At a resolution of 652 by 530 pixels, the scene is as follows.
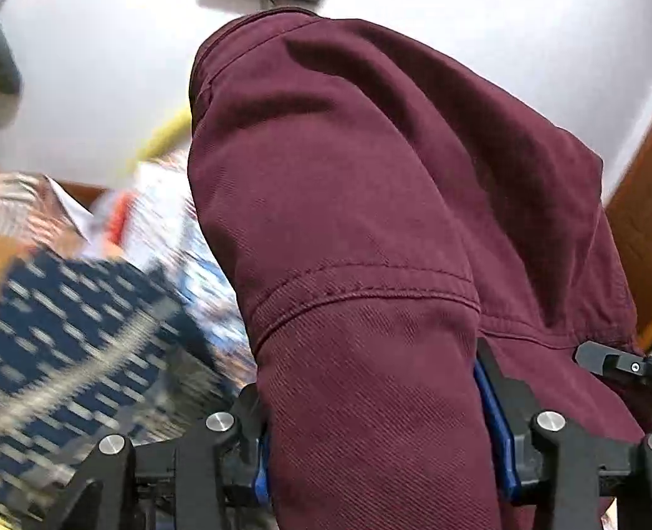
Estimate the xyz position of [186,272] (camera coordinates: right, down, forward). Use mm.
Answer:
(-202, 12, 528)

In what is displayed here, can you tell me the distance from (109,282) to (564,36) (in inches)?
70.77

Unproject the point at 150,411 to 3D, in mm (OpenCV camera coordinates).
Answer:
(-130, 105, 243)

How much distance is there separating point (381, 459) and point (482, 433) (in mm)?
25

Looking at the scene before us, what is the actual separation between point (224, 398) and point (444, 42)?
55.01 inches

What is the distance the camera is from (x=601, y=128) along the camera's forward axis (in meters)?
1.528

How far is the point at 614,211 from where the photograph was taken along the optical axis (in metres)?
1.686

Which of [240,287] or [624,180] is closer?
[240,287]

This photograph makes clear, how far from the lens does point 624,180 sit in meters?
1.622

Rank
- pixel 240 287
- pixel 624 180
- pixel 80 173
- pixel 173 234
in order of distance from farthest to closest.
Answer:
1. pixel 624 180
2. pixel 80 173
3. pixel 173 234
4. pixel 240 287

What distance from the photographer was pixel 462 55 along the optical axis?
48.94 inches

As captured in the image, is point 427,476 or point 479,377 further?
point 479,377

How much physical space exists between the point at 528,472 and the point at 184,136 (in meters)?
1.432

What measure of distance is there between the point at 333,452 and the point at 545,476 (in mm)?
45

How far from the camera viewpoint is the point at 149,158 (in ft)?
4.304

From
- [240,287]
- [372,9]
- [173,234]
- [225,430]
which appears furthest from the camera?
[372,9]

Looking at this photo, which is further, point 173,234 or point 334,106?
point 173,234

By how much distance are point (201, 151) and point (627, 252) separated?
7.228ft

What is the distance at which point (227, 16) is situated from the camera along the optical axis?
1.048 metres

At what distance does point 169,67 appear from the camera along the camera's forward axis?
1118 mm

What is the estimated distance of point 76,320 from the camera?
27.6cm

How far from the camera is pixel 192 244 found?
21.70 inches

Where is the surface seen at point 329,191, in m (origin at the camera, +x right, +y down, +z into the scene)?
(0.001, -0.020, 0.104)
